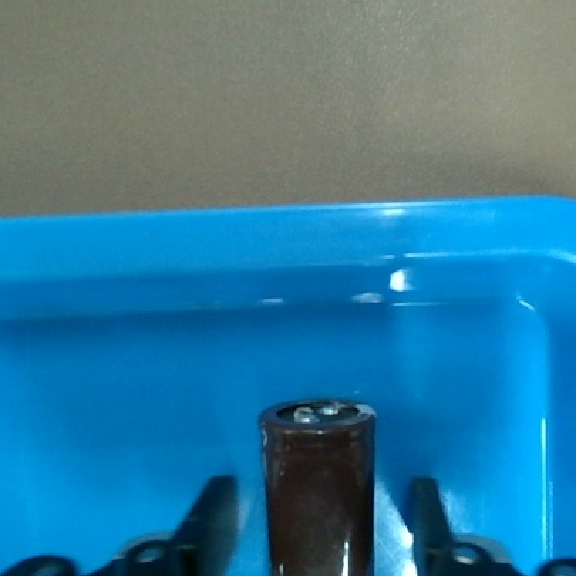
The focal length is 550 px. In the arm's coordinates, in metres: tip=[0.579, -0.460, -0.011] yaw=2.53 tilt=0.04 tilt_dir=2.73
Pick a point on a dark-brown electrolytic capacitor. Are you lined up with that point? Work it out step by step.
Dark-brown electrolytic capacitor: pixel (317, 518)
Going straight down, the gripper lands at: (321, 525)
Gap right in the image ≈ 0.001 m
Gap up in the image ≈ 0.019 m
Image right, in the arm's axes = (cos(yaw), sin(yaw)) = (cos(2.53), sin(2.53)) = (-0.819, 0.574)
Image up, in the arm's axes = (-sin(yaw), cos(yaw)) = (-0.574, -0.819)
Move = gap right · image right + gap up · image up = 0.001 · (-0.819, 0.574) + 0.019 · (-0.574, -0.819) = (-0.012, -0.015) m
Goal = tip + move = (0.579, -0.460) + (-0.012, -0.015) = (0.567, -0.475) m
Length of the move = √((-0.012)² + (-0.015)²) = 0.019 m
Lined up (within 0.02 m)? 0.019 < 0.02, so yes
